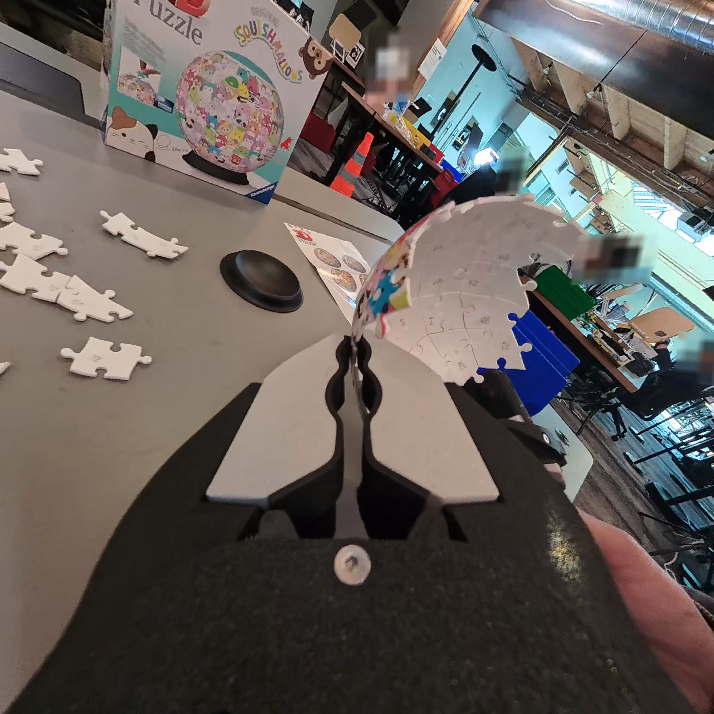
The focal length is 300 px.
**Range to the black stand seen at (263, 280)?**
30.5 cm

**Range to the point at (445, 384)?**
9.5 cm

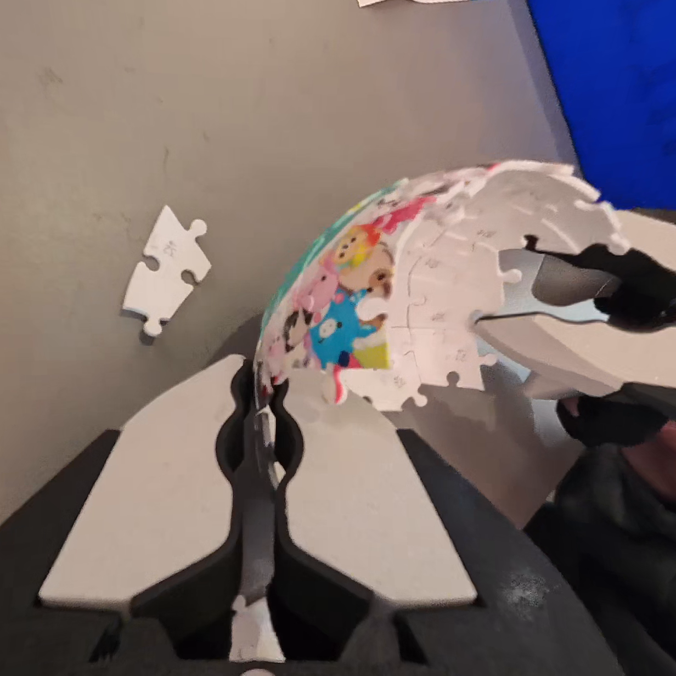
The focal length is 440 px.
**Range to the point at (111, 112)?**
15.0 cm

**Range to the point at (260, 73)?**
19.9 cm

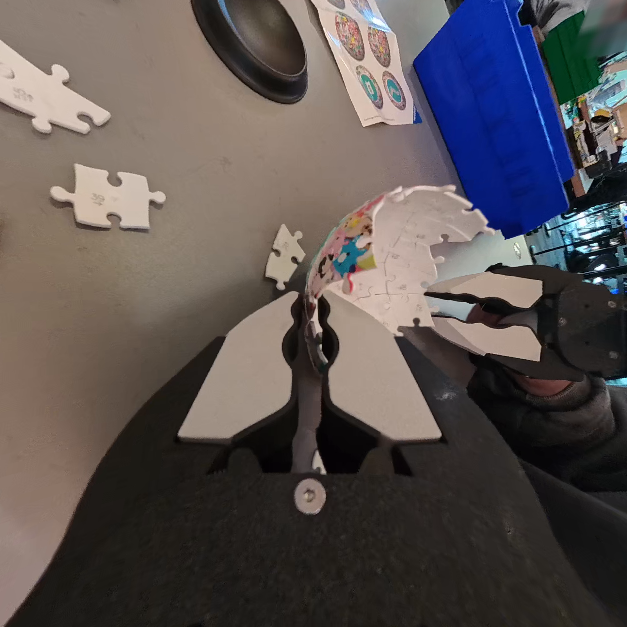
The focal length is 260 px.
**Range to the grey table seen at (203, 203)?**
15.0 cm

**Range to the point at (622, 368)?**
20.2 cm

